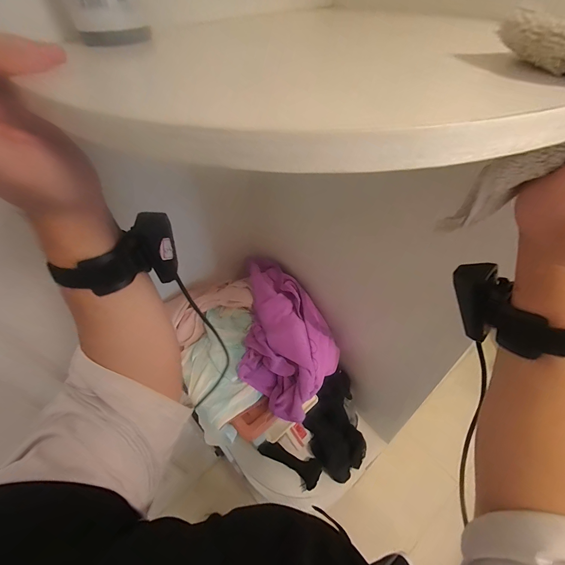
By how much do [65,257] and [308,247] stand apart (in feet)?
2.409

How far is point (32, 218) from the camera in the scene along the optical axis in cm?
20.5

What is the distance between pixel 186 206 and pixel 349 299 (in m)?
0.621

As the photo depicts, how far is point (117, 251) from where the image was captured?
263mm

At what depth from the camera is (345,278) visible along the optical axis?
0.988 metres

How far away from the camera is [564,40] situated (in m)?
0.129

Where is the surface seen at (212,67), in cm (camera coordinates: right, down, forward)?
(-7.1, -21.6, 29.8)

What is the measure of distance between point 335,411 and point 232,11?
0.843 meters

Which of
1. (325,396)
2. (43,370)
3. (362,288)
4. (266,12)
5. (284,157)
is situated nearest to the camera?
(284,157)

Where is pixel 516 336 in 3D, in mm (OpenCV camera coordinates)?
(199, 46, 252)

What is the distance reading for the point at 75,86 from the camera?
0.649ft

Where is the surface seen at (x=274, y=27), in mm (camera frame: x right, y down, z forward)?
(-8, -276, 320)

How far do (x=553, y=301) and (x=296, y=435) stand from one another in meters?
0.775

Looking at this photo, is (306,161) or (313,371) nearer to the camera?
(306,161)

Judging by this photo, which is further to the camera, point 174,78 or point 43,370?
point 43,370

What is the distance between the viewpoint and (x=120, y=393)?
0.978 ft

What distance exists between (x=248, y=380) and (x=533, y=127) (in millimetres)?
667

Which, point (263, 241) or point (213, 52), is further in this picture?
point (263, 241)

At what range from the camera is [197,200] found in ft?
2.117

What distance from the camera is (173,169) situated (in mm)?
537

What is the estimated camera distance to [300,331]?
0.688m

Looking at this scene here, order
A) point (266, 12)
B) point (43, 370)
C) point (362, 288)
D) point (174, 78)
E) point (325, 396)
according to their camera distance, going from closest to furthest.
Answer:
point (174, 78) → point (266, 12) → point (43, 370) → point (325, 396) → point (362, 288)

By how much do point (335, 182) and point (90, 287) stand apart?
2.385ft
